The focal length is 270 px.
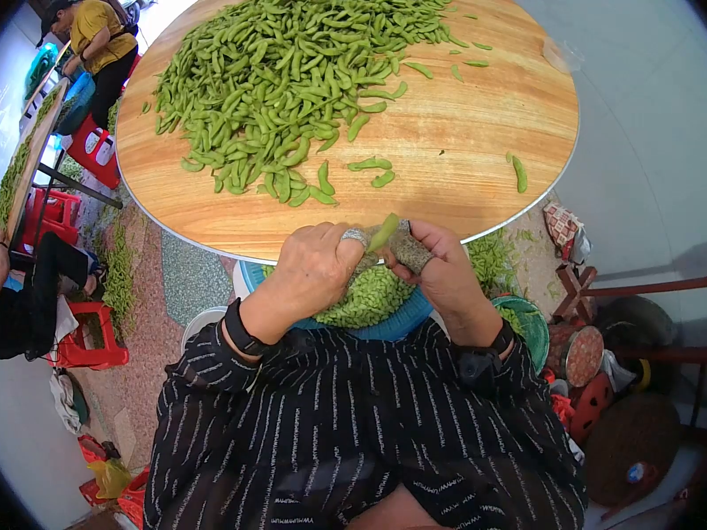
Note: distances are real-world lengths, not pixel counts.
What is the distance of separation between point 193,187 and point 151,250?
44.17 inches

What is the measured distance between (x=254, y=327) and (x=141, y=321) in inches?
52.67

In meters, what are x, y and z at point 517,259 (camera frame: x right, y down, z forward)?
(0.730, -0.020, 1.053)

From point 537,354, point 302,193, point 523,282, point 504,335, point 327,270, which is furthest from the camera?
point 523,282

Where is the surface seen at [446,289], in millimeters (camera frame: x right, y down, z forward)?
(80, 22, 223)

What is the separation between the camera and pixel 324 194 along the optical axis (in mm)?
336

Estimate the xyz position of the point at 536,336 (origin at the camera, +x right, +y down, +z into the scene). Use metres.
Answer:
(0.580, 0.234, 0.699)

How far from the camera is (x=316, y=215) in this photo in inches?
13.28

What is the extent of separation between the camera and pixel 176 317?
1.085 meters

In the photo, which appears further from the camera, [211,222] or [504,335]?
[211,222]

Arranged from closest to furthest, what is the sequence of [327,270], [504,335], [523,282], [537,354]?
[327,270] → [504,335] → [537,354] → [523,282]

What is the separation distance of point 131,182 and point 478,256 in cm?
114.1

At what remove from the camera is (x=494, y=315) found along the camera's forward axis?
245 millimetres

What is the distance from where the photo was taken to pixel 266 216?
0.339m

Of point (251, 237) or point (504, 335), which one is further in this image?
point (251, 237)

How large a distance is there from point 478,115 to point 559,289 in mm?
1084

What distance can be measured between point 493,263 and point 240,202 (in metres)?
1.014

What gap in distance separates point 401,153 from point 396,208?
8.0 cm

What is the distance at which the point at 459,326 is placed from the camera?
0.256 meters

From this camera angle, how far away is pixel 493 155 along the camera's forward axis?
0.339m

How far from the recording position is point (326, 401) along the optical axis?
0.230 meters

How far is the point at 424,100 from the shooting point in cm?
35.3

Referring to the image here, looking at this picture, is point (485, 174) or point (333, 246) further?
point (485, 174)
